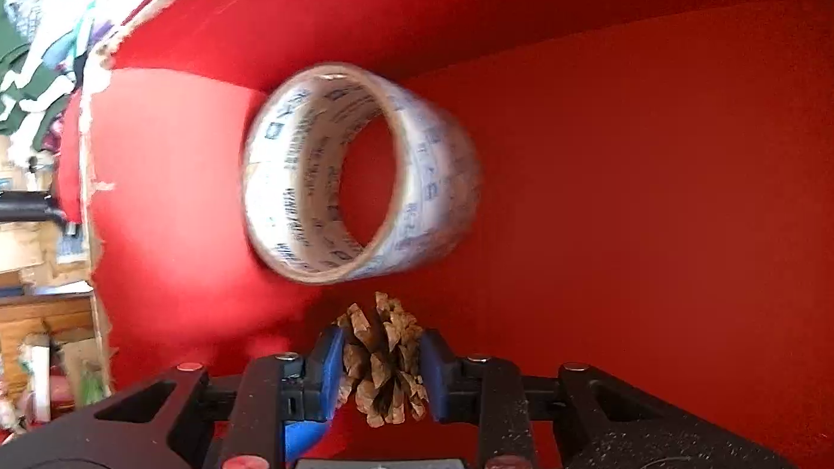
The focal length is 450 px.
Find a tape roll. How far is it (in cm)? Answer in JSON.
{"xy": [299, 137], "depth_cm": 20.6}
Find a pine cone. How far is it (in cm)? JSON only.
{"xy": [382, 367], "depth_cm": 13.8}
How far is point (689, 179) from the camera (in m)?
0.14
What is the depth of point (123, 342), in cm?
15.5
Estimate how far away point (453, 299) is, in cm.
20.3
